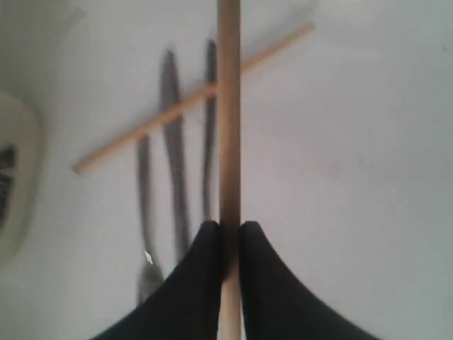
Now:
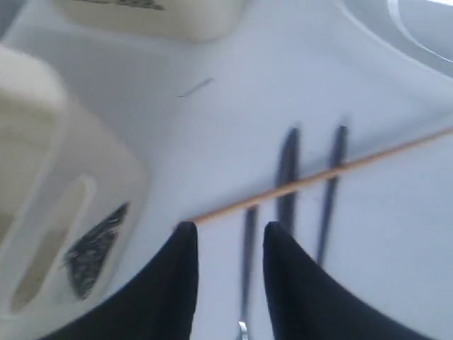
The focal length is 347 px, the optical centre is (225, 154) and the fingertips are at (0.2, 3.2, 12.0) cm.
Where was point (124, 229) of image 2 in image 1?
[19, 173]
